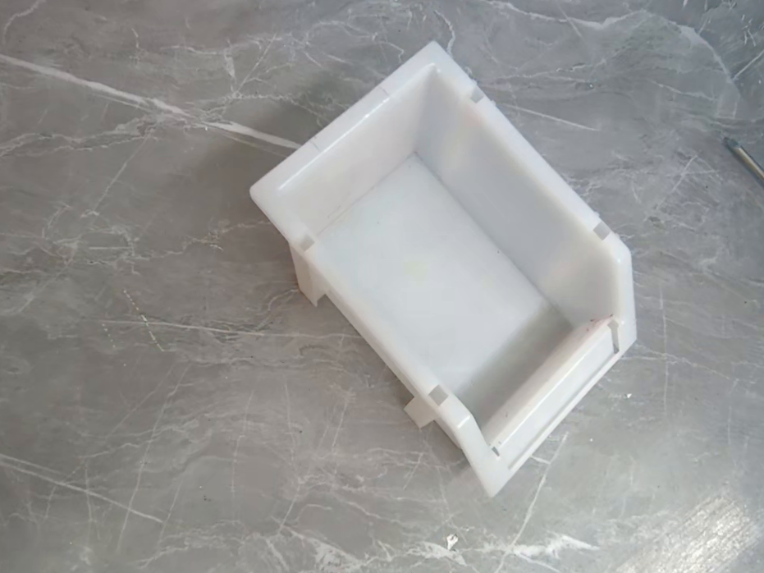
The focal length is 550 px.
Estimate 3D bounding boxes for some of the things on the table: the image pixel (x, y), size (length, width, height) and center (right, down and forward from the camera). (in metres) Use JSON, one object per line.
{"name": "white plastic bin", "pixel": [497, 296], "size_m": [0.174, 0.123, 0.078], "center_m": [0.039, 0.000, 0.293]}

